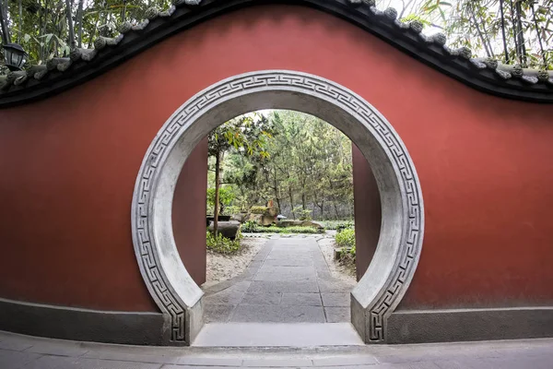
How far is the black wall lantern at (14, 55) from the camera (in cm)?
322.9
